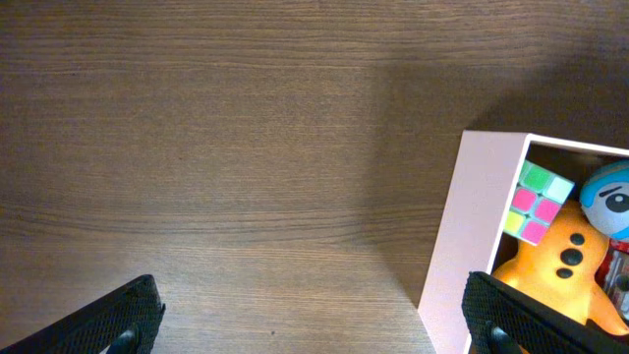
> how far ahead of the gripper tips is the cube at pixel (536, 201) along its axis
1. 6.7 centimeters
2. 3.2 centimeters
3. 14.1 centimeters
3. 14.1 centimeters
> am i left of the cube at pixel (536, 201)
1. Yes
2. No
1. Yes
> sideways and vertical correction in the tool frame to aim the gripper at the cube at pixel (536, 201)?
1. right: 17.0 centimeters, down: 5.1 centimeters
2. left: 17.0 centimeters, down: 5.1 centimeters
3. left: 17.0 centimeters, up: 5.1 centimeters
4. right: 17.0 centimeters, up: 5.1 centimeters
1. right: 17.0 centimeters, down: 5.1 centimeters
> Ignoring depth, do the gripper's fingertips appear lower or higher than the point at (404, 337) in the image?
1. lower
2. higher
2. higher
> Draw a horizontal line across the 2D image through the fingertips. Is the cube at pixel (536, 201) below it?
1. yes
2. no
2. no
